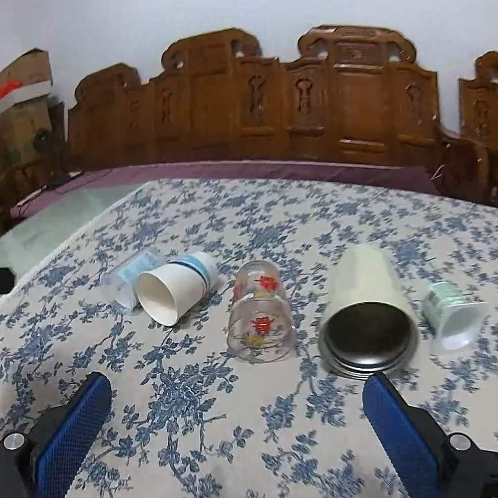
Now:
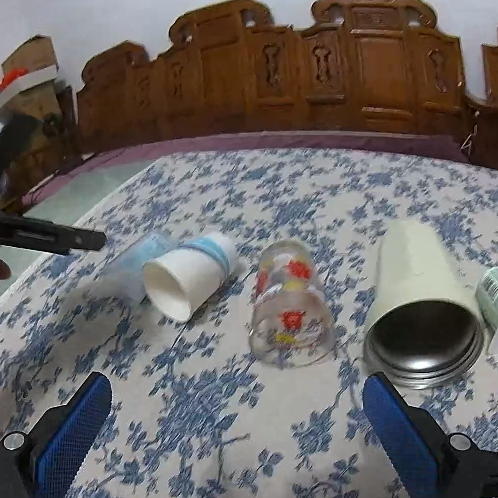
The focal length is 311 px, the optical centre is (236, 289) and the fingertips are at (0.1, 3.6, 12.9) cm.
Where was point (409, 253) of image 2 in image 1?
[357, 270]
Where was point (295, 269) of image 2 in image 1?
[265, 282]
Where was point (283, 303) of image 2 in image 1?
[255, 309]
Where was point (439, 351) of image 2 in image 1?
[383, 350]
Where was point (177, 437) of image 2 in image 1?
[165, 417]
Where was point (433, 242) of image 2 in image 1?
[380, 261]
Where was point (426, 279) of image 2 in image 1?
[369, 291]
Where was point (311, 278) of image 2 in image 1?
[278, 290]
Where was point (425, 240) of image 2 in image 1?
[372, 260]
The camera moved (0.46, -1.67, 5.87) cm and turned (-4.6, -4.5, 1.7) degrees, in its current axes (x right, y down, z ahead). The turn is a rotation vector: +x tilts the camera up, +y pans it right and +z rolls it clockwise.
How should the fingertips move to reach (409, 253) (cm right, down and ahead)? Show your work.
In image 1: (357, 270)
Lens distortion: too large to triangulate
Estimated depth ≈ 21.0 cm
Right of the camera ≈ 13.2 cm
Down from the camera ≈ -2.8 cm
Offset = (right, down, depth) - fingertips = (13.2, -2.8, 21.0) - (0.1, 3.6, 12.9) = (13.1, -6.4, 8.1) cm
Would the fingertips close on that exact spot? no
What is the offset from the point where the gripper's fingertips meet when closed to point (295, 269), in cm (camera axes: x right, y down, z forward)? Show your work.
In image 1: (265, 282)
Lens distortion: too large to triangulate
Estimated depth ≈ 25.1 cm
Right of the camera = (x - centre x) · depth / focal length = (295 - 236) · 25.1 / 311 = 4.8 cm
Down from the camera = (y - centre y) · depth / focal length = (269 - 289) · 25.1 / 311 = -1.6 cm
Offset = (right, down, depth) - fingertips = (4.8, -1.6, 25.1) - (0.1, 3.6, 12.9) = (4.7, -5.2, 12.2) cm
Would the fingertips close on that exact spot? no
